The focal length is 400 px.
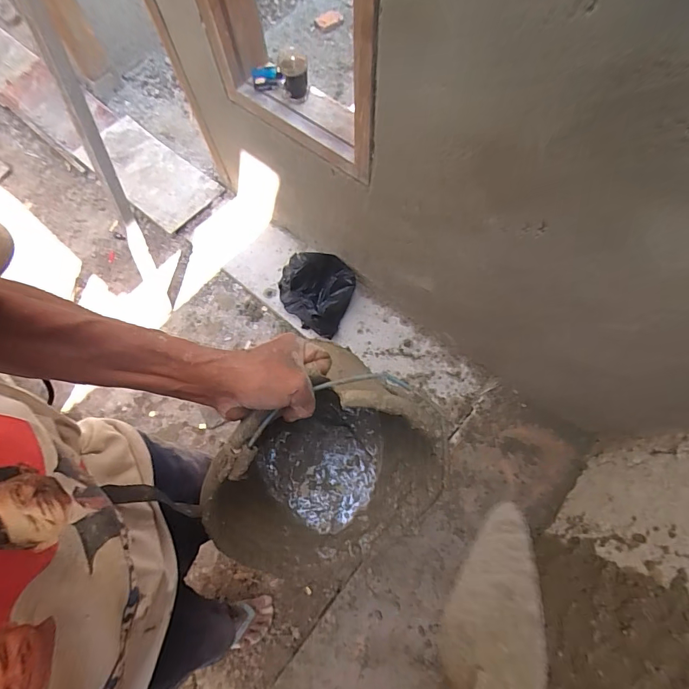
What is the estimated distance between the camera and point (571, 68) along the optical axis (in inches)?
21.38

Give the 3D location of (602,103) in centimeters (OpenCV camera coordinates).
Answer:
(35.0, -32.7, 54.2)

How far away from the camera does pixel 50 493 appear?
246mm

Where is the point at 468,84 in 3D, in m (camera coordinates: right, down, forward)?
(0.207, -0.435, 0.667)

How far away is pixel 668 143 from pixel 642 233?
185 mm

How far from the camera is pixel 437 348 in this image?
147.9 cm

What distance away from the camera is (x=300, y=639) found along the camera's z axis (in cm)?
121.4

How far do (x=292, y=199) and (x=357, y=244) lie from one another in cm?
28.6

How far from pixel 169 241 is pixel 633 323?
1644mm

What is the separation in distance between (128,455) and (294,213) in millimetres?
1203

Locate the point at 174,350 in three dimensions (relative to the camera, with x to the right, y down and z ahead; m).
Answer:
(-0.152, 0.005, 0.357)

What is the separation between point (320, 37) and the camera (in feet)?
7.45

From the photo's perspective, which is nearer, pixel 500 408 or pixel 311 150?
pixel 311 150

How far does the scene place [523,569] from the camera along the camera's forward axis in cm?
33.9

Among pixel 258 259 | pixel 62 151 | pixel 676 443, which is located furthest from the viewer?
pixel 62 151

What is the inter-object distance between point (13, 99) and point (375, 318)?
7.210ft

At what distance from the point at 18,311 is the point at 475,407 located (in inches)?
51.25

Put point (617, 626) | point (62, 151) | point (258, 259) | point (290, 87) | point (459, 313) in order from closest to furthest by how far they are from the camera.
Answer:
point (617, 626) < point (290, 87) < point (459, 313) < point (258, 259) < point (62, 151)

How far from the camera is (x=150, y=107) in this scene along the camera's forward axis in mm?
2030

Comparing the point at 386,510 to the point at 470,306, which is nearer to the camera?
the point at 386,510

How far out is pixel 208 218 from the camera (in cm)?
177.8

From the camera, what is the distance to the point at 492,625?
333 millimetres

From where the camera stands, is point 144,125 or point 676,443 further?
point 144,125
